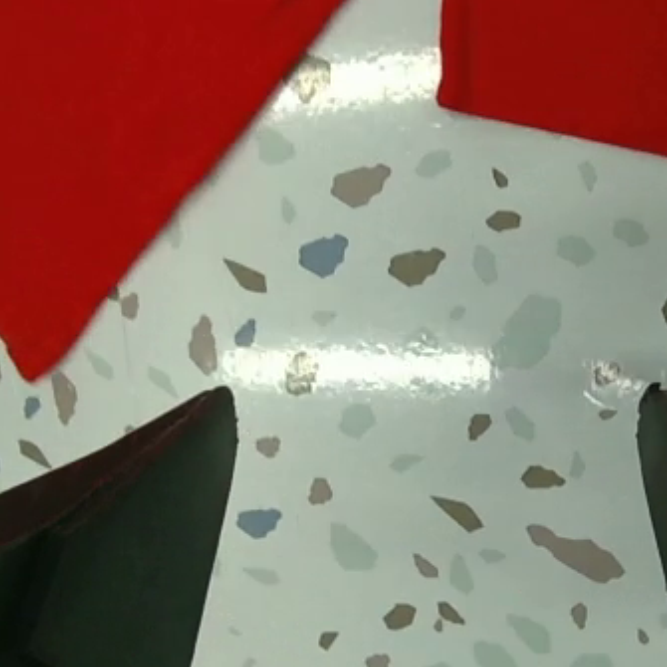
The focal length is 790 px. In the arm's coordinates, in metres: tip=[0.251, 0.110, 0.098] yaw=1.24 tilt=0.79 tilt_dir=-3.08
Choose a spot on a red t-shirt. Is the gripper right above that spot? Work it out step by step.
Red t-shirt: at (48, 14)
Going straight down, the gripper lands at: (546, 330)
Error right in the picture ~ -0.175 m
Error up in the picture ~ 0.102 m
Picture right, in the arm's axes = (cos(yaw), sin(yaw)) = (cos(1.24), sin(1.24)) = (0.325, 0.946)
Picture up, in the arm's axes = (-sin(yaw), cos(yaw)) = (-0.946, 0.325)
Move = error right * picture right + error up * picture up = -0.175 * (0.325, 0.946) + 0.102 * (-0.946, 0.325) = (-0.153, -0.132) m
Goal = tip + move = (0.251, 0.110) + (-0.153, -0.132) = (0.098, -0.022) m
Distance to move = sqrt((-0.153)**2 + (-0.132)**2) = 0.202 m
Lined up (within 0.02 m)? 0.202 >= 0.02, so no
